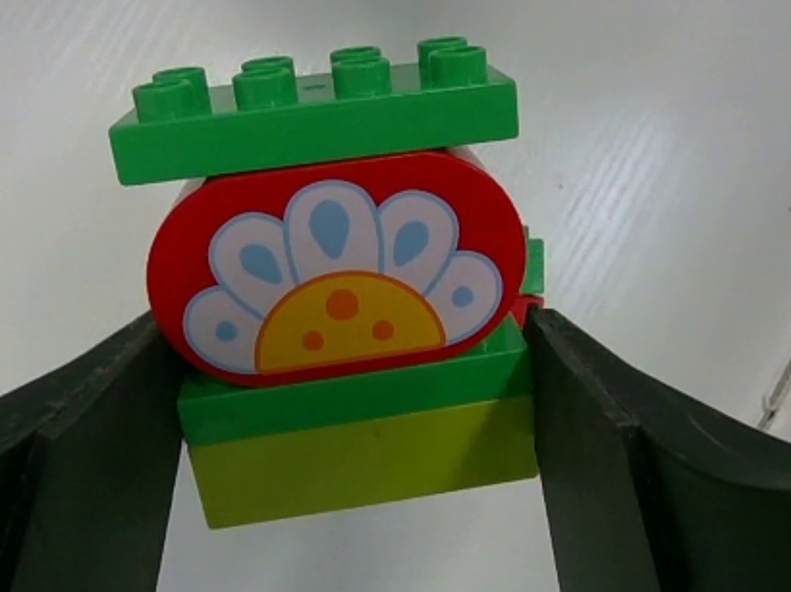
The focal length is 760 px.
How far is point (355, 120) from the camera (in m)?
0.117
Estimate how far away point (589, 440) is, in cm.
10.1
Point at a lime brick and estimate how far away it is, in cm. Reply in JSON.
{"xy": [377, 461], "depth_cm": 13.8}
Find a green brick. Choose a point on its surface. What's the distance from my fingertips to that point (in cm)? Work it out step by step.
Where the fingertips would meet: pixel (360, 326), depth ≈ 14.9 cm
Green brick: pixel (188, 130), depth ≈ 11.5 cm
Forward = object depth - fingertip depth = 11.5 - 14.9 = -3.4 cm
Right of the fingertips ≈ -2.5 cm
Down from the fingertips ≈ -3.4 cm
Straight-line distance = √(forward² + right² + down²) = √((-3.4)² + (-2.5)² + (-3.4)²) = 5.4 cm
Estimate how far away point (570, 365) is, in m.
0.112
